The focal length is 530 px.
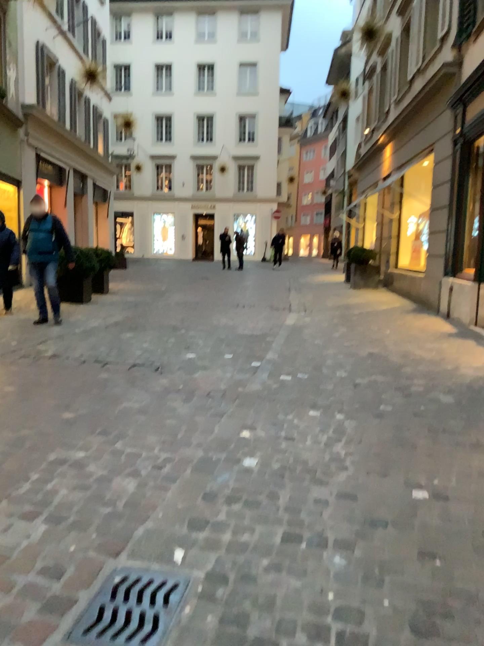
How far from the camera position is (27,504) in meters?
2.56

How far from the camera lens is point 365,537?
92.3 inches

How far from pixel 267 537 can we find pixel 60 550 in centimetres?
87

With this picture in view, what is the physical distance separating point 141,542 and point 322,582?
0.77 meters

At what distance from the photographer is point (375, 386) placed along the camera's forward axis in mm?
4758

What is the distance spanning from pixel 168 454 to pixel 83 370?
2.08m

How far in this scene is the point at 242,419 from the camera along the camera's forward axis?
3848 mm

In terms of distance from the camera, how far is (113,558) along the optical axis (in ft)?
7.04

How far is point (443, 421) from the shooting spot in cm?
392

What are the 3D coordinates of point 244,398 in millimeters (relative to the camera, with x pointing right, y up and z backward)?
(29, -670, -4328)

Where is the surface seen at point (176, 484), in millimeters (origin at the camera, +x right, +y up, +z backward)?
(-339, -885, -2807)

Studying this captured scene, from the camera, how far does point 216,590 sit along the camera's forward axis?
6.48 ft

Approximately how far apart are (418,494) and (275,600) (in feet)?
3.75

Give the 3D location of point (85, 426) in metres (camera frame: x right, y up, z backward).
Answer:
(-1.05, -0.75, -3.62)

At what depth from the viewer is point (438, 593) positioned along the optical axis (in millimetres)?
1965

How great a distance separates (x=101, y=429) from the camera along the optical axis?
11.7 ft
